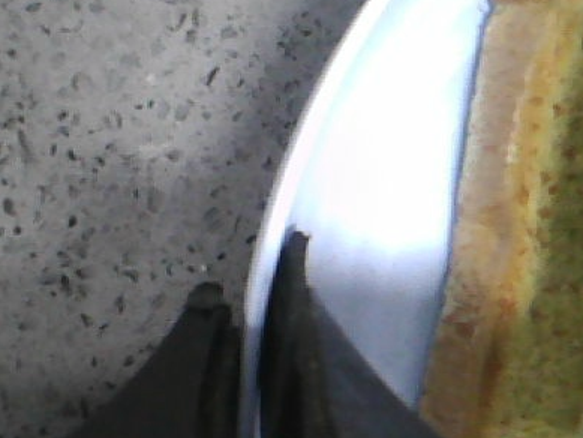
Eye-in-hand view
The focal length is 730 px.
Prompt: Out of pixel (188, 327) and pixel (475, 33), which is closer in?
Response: Pixel (188, 327) and pixel (475, 33) differ in depth, and the closer of them is pixel (188, 327).

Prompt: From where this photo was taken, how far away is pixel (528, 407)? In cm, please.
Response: From the viewpoint of this photo, pixel (528, 407) is 14.3 centimetres away.

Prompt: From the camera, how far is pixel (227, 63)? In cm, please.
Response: The camera sees pixel (227, 63) at a depth of 13.7 centimetres.

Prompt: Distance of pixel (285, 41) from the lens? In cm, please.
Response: Pixel (285, 41) is at a depth of 14.1 centimetres.

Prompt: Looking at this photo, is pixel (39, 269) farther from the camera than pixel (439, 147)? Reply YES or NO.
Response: NO

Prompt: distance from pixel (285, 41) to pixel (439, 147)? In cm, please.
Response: Pixel (439, 147) lies at a distance from pixel (285, 41) of about 3.9 centimetres.

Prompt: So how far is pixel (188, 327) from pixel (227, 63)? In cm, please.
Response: Taking depth into account, pixel (188, 327) and pixel (227, 63) are 5.8 centimetres apart.

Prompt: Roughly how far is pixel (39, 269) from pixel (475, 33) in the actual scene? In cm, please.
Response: The direct distance between pixel (39, 269) and pixel (475, 33) works out to 9.8 centimetres.

